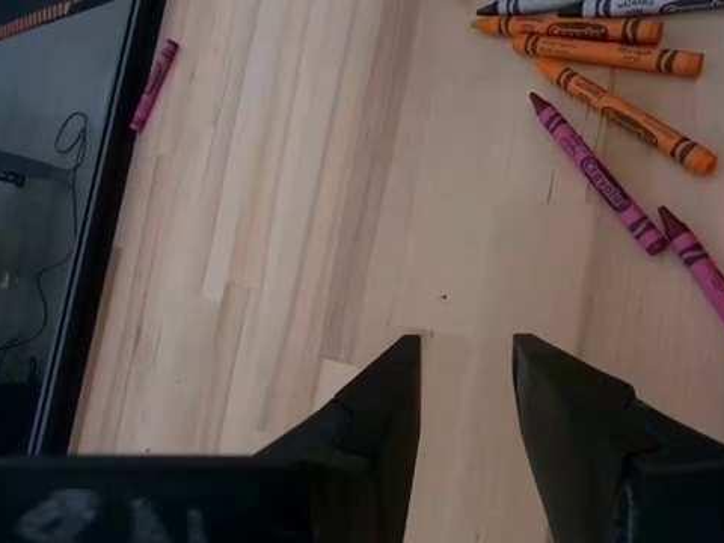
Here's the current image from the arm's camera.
- To shove the purple crayon @ column 634, row 219 toward the middle of the image, which side of it do you press on, right or left?
- Right
- If image x increased to the left instead, would the x of the purple crayon @ column 634, row 219 minus the x of the maroon crayon @ column 168, row 53 be positive or negative?
- Negative
- With x increasing rightward, is the step dx from the maroon crayon @ column 168, row 53 to the image centre positive?
- Yes
